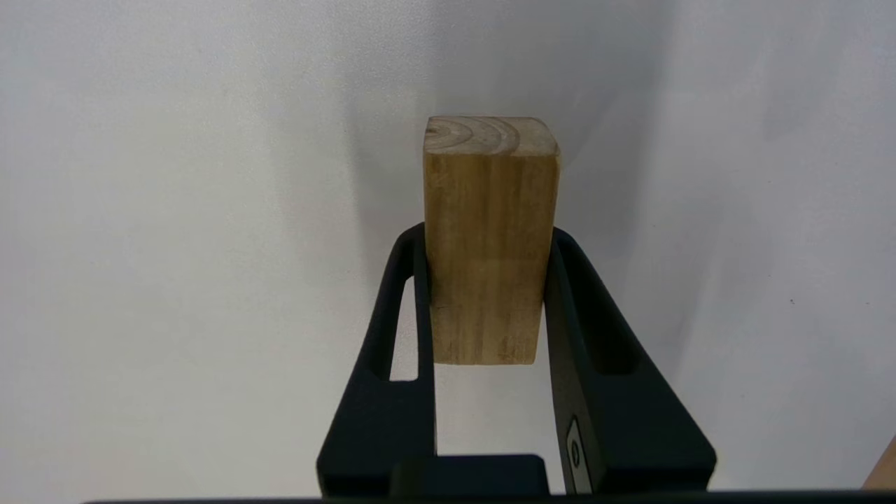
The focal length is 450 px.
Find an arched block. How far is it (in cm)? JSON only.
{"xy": [489, 238], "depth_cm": 10.2}
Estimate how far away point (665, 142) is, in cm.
12.9
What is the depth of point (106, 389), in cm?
17.7
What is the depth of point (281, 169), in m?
0.13
